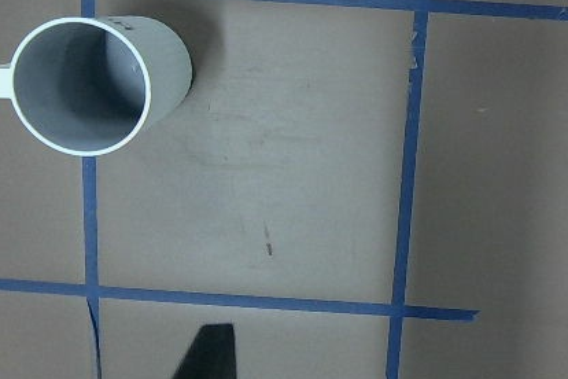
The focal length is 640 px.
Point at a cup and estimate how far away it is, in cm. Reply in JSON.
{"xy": [87, 83], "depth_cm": 45.5}
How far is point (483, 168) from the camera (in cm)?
48.0
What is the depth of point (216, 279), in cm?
50.0
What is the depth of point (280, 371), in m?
0.514
